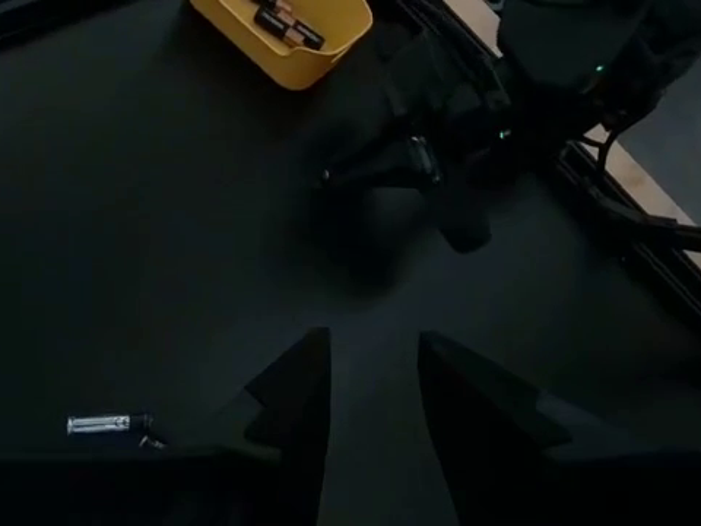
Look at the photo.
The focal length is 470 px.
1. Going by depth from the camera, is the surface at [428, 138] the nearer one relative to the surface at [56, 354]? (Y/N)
N
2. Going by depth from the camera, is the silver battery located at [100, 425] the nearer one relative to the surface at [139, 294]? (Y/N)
Y
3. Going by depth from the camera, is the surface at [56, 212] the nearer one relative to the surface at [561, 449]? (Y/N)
N
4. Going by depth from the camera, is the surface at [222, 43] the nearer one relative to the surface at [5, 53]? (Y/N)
N
